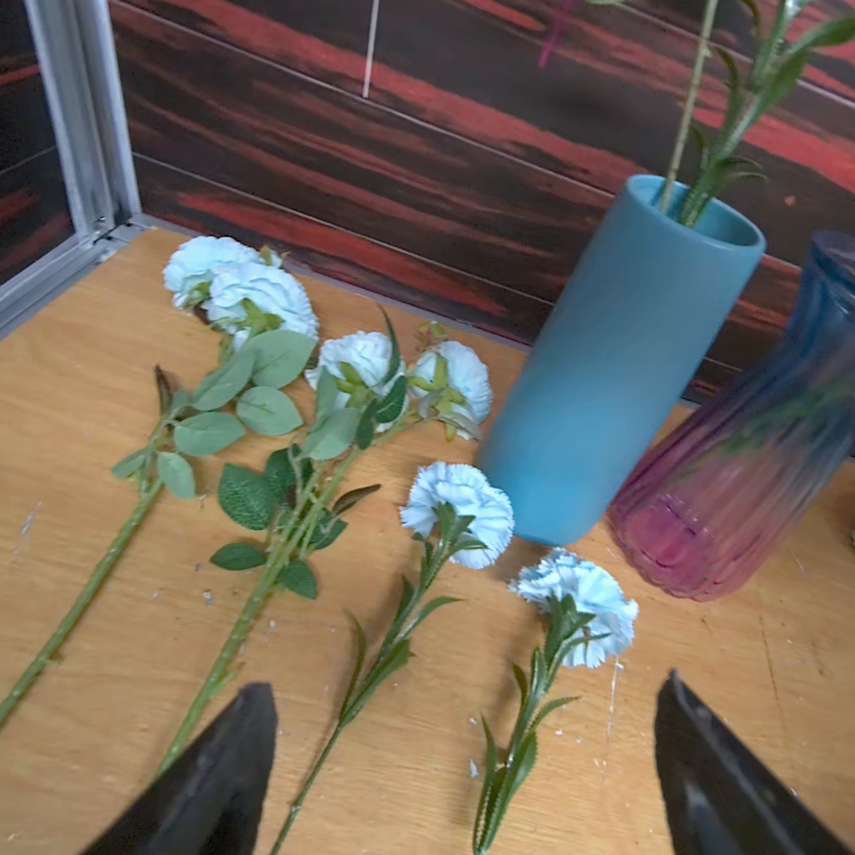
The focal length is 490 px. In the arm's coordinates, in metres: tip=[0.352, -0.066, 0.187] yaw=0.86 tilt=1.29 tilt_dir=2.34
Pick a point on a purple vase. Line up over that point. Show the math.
Purple vase: pixel (722, 488)
Going straight down, the gripper lands at: (330, 854)
Error right in the picture ≈ 0.194 m
Error up in the picture ≈ 0.156 m
Picture right, in the arm's axes = (cos(yaw), sin(yaw)) = (cos(0.86), sin(0.86)) = (0.652, 0.758)
Picture up, in the arm's axes = (-sin(yaw), cos(yaw)) = (-0.758, 0.652)
Move = error right × picture right + error up × picture up = 0.194 × (0.652, 0.758) + 0.156 × (-0.758, 0.652) = (0.008, 0.249) m
Goal = tip + move = (0.352, -0.066) + (0.008, 0.249) = (0.360, 0.183) m
Length of the move = √(0.008² + 0.249²) = 0.249 m
Lined up to begin with (within 0.02 m)? 0.249 ≥ 0.02, so no
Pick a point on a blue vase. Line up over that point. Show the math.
Blue vase: pixel (658, 278)
Going straight down, the gripper lands at: (330, 854)
Error right in the picture ≈ 0.091 m
Error up in the picture ≈ 0.171 m
Picture right, in the arm's axes = (cos(yaw), sin(yaw)) = (cos(0.86), sin(0.86)) = (0.652, 0.758)
Picture up, in the arm's axes = (-sin(yaw), cos(yaw)) = (-0.758, 0.652)
Move = error right × picture right + error up × picture up = 0.091 × (0.652, 0.758) + 0.171 × (-0.758, 0.652) = (-0.070, 0.180) m
Goal = tip + move = (0.352, -0.066) + (-0.070, 0.180) = (0.282, 0.114) m
Length of the move = √((-0.070)² + 0.180²) = 0.193 m
Lined up to begin with (within 0.02 m)? 0.193 ≥ 0.02, so no
